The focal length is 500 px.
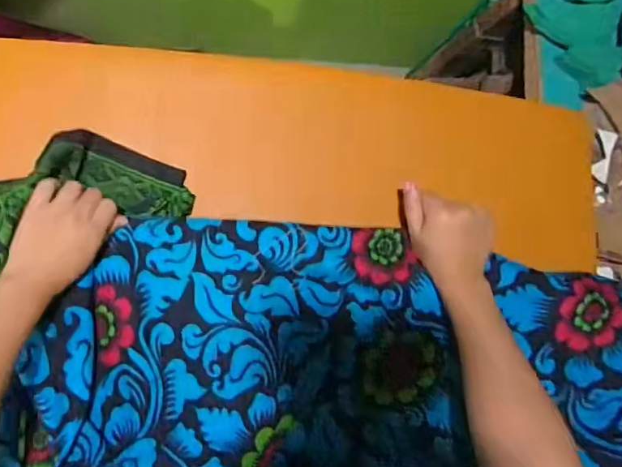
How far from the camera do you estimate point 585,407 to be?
1.958ft

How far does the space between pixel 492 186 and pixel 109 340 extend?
0.54 metres

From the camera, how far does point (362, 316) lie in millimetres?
551

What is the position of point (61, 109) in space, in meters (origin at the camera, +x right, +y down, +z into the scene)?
(-0.375, -0.184, 0.695)

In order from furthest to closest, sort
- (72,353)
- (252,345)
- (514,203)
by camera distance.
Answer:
(514,203)
(252,345)
(72,353)

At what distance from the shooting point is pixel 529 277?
57.1 centimetres

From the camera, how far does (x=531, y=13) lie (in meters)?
0.81

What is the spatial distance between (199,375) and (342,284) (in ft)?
0.58

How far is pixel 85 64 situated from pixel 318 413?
1.866 ft

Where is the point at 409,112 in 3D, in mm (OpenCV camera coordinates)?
(139, -181, 774)

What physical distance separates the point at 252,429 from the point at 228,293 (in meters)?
0.13

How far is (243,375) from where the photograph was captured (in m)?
0.51

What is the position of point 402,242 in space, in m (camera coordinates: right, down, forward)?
(0.091, 0.008, 0.556)

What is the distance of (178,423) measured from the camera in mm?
489

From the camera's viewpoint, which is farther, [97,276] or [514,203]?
[514,203]

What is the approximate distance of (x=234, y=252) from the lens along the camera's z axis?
0.51m

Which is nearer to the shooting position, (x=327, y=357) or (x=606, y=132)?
(x=327, y=357)

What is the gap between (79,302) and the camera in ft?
1.53

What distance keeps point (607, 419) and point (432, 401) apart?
0.624 feet

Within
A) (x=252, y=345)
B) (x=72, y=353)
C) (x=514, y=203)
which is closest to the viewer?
(x=72, y=353)

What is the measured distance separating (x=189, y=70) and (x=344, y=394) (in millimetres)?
545

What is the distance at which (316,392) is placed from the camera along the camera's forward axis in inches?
21.16

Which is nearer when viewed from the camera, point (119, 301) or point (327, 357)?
point (119, 301)
